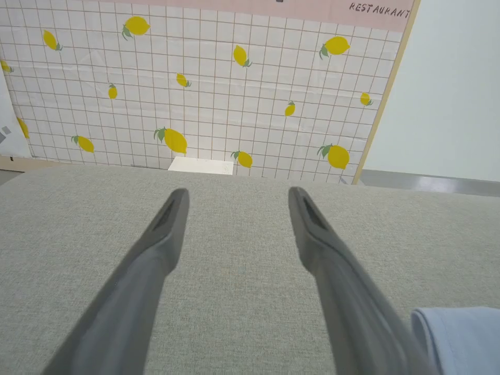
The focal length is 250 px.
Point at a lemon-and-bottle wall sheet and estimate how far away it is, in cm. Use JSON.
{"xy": [131, 98], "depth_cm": 84.8}
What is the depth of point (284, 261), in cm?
25.9
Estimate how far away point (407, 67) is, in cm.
90.5
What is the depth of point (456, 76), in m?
0.91
